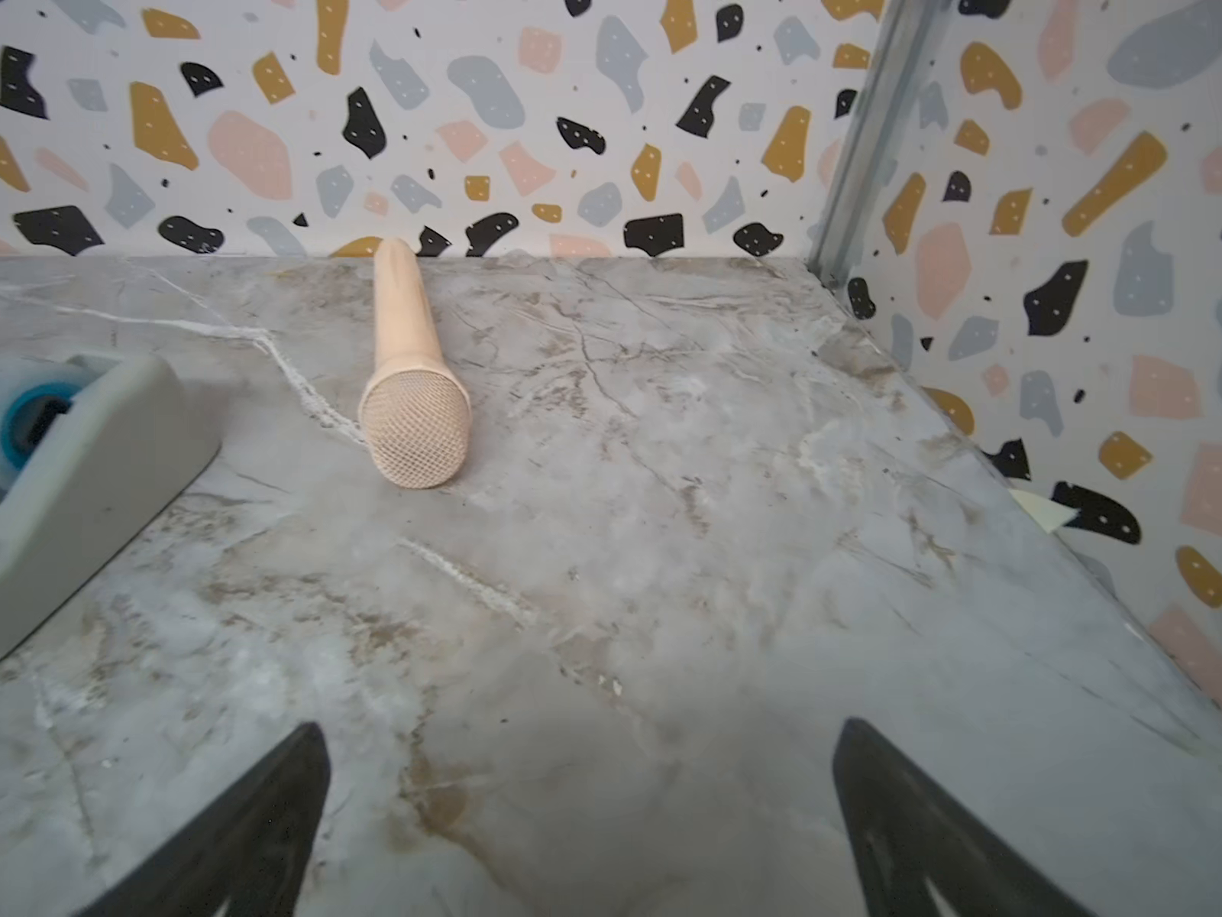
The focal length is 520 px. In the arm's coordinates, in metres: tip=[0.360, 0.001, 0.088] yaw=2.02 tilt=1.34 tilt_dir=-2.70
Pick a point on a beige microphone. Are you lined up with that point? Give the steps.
Beige microphone: pixel (408, 373)
Spot straight below the gripper: (566, 869)
Error right in the picture: about -0.072 m
Error up in the picture: about 0.151 m
Picture right, in the arm's axes = (cos(yaw), sin(yaw)) = (cos(2.02), sin(2.02)) = (-0.434, 0.901)
Picture up, in the arm's axes = (-sin(yaw), cos(yaw)) = (-0.901, -0.434)
Move = error right * picture right + error up * picture up = -0.072 * (-0.434, 0.901) + 0.151 * (-0.901, -0.434) = (-0.105, -0.130) m
Goal = tip + move = (0.360, 0.001) + (-0.105, -0.130) = (0.255, -0.129) m
Distance to move = sqrt((-0.105)^2 + (-0.130)^2) = 0.167 m
Lined up (within 0.02 m)? 0.167 >= 0.02, so no
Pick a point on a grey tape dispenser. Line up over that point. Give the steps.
Grey tape dispenser: pixel (36, 509)
Spot straight below the gripper: (566, 869)
Error right in the picture: about -0.188 m
Error up in the picture: about 0.087 m
Picture right, in the arm's axes = (cos(yaw), sin(yaw)) = (cos(2.02), sin(2.02)) = (-0.434, 0.901)
Picture up, in the arm's axes = (-sin(yaw), cos(yaw)) = (-0.901, -0.434)
Move = error right * picture right + error up * picture up = -0.188 * (-0.434, 0.901) + 0.087 * (-0.901, -0.434) = (0.003, -0.207) m
Goal = tip + move = (0.360, 0.001) + (0.003, -0.207) = (0.363, -0.206) m
Distance to move = sqrt(0.003^2 + (-0.207)^2) = 0.207 m
Lined up before moving (within 0.02 m)? 0.207 >= 0.02, so no
